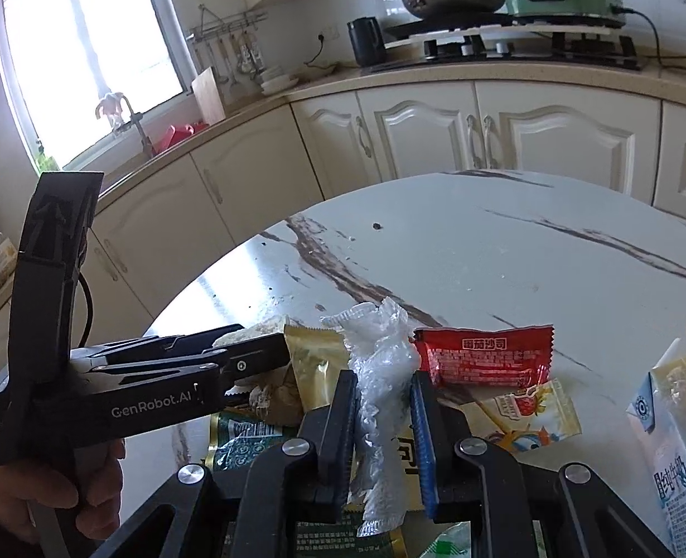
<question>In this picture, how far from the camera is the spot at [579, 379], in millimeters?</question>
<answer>155</answer>
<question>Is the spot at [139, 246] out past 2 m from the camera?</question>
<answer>No.</answer>
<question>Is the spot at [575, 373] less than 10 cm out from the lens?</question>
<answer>No.</answer>
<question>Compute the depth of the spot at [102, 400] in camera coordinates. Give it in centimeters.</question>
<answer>12.2</answer>
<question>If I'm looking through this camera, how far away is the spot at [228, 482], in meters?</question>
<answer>0.067</answer>
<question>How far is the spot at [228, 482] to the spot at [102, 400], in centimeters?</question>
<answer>10.0</answer>
